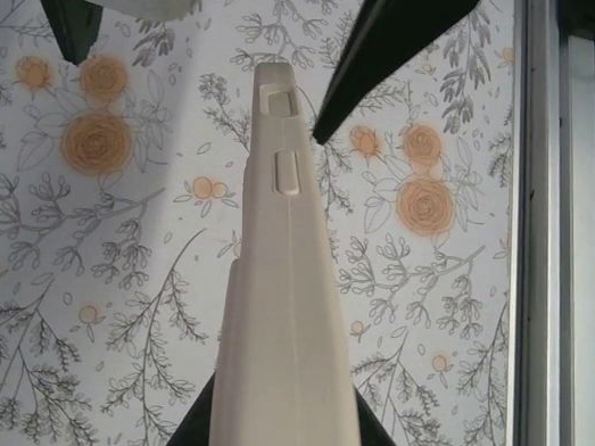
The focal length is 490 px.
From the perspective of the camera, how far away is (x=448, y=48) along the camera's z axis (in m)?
0.345

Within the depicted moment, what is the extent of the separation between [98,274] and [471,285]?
22.3 cm

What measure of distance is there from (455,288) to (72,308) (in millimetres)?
225

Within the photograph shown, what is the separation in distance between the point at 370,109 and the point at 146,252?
0.167 meters

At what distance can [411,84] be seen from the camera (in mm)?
332

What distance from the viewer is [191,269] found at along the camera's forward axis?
0.275 metres

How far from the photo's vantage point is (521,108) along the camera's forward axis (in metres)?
0.350

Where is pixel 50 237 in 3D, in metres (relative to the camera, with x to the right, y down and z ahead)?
(-0.134, 0.008, 0.259)

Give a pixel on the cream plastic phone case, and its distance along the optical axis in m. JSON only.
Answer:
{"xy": [286, 313], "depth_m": 0.071}

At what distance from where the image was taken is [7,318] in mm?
247

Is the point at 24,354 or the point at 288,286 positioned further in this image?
the point at 24,354

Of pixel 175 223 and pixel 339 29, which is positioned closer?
pixel 175 223

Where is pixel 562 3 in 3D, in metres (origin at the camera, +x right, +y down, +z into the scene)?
(0.197, -0.164, 0.371)

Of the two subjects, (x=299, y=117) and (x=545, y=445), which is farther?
(x=545, y=445)

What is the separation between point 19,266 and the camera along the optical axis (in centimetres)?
25.3

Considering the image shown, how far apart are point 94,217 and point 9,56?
0.355 feet

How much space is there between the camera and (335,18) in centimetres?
32.8

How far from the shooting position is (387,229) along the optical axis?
1.011ft
